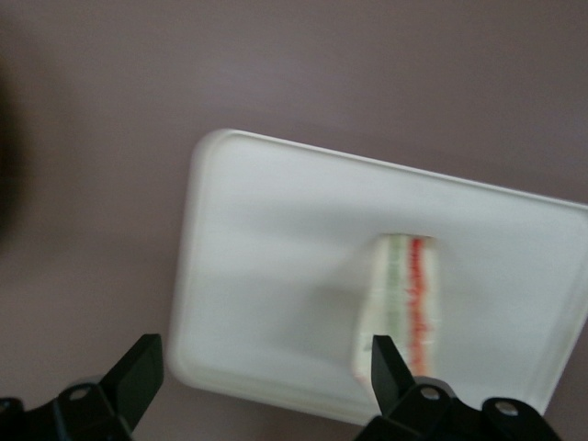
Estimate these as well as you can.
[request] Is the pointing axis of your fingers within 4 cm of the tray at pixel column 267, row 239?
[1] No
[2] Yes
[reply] [2]
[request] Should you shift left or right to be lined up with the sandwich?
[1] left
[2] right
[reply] [2]
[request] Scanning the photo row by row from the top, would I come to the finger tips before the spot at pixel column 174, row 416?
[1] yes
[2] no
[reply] [1]
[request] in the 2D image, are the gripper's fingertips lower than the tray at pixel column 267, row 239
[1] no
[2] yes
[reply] [2]
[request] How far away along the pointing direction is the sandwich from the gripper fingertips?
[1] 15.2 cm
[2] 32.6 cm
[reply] [1]
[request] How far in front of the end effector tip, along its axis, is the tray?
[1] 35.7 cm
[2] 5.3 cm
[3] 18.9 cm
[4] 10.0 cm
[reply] [3]
